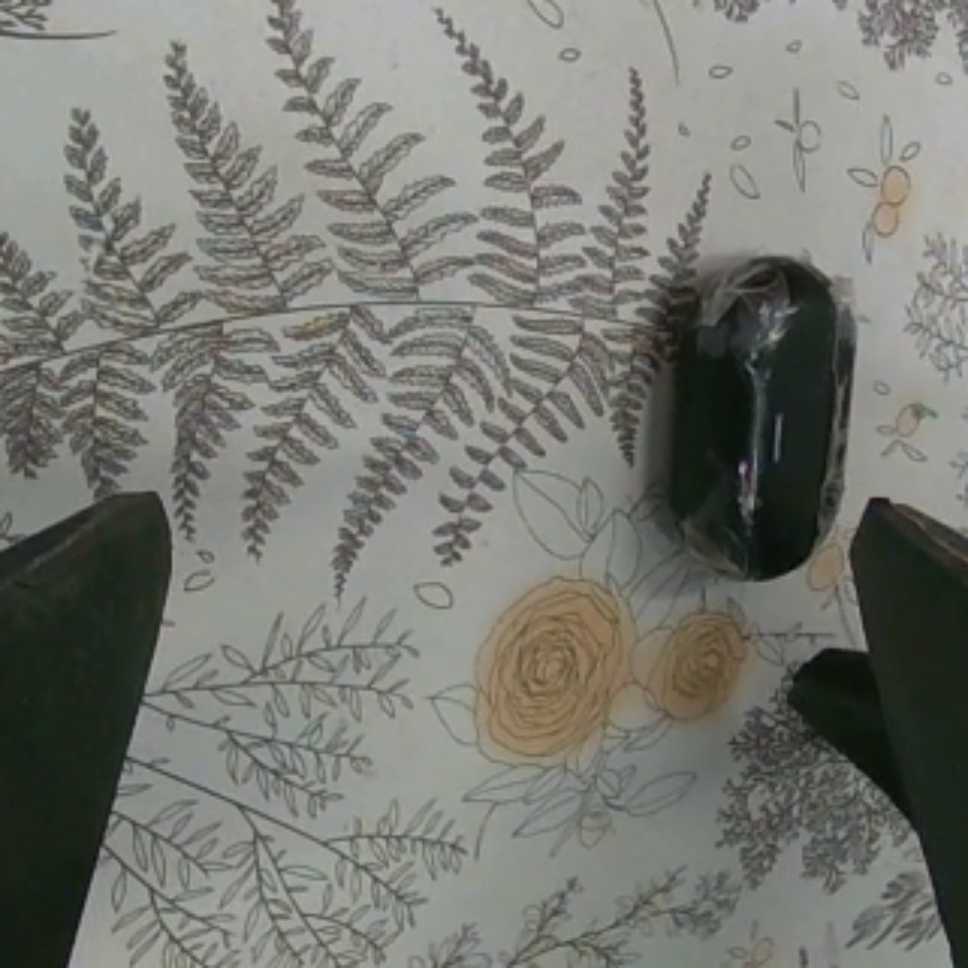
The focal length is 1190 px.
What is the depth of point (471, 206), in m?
0.211
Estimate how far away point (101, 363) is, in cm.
18.0
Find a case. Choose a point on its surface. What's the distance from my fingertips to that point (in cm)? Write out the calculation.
Where the fingertips would meet: at (511, 531), depth ≈ 14.9 cm
Case: at (752, 414), depth ≈ 22.9 cm
Ahead = object depth - fingertip depth = 22.9 - 14.9 = 8.0 cm
Right of the fingertips ≈ 4.6 cm
Down from the fingertips ≈ -1.3 cm
Distance = √(ahead² + right² + down²) = √(8.0² + 4.6² + (-1.3)²) = 9.3 cm
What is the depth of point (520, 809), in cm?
24.5
